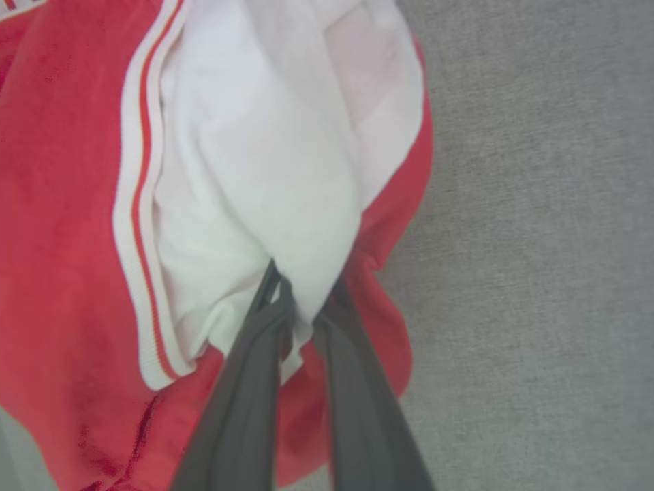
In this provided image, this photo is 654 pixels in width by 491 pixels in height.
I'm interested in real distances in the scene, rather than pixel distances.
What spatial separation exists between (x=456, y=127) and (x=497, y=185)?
0.032 metres

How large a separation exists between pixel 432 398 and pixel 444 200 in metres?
0.093

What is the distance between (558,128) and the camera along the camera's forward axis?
0.145 m

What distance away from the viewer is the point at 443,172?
151 millimetres

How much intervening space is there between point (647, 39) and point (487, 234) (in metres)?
0.111

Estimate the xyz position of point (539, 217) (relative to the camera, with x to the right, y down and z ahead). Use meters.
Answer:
(0.094, -0.012, 0.148)

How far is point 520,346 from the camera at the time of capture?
0.154 m

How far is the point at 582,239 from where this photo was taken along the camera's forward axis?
147mm

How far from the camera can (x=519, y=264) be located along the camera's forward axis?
0.494ft

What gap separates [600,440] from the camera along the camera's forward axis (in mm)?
157

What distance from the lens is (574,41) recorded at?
0.143 m

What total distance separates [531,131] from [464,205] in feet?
0.143

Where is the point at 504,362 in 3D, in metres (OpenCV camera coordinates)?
(0.081, 0.054, 0.155)

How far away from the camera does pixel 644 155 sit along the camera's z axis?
0.467 feet

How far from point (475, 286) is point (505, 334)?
26 millimetres

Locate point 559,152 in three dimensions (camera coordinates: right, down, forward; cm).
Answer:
(10.2, -4.1, 14.6)

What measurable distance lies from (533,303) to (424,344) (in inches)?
2.03

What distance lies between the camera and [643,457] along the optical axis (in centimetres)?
15.7
